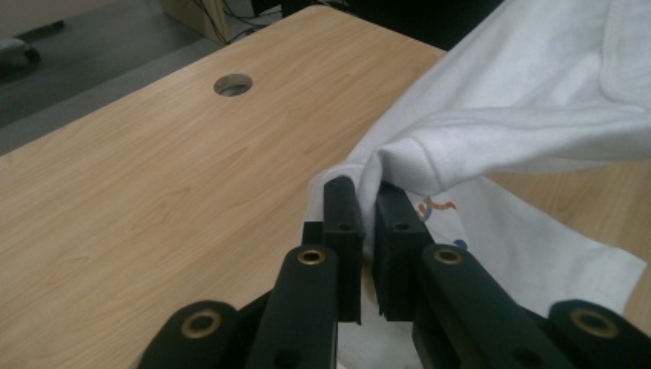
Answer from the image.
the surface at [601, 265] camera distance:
0.3 meters
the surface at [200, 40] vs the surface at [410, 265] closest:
the surface at [410, 265]
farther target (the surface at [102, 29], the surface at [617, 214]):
the surface at [102, 29]
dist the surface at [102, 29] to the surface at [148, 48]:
0.3 meters
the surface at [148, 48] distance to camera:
1.6 meters
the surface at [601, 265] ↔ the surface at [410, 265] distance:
0.3 meters
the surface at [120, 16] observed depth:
1.8 meters
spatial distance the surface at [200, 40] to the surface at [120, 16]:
0.6 meters
